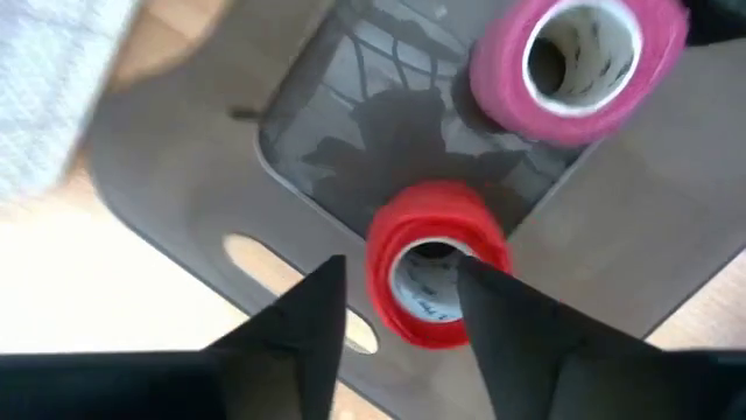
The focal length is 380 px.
- Tell me which is closer to the gripper: the pink roll at 618,39 or the grey patterned cloth at 61,34.
- The pink roll
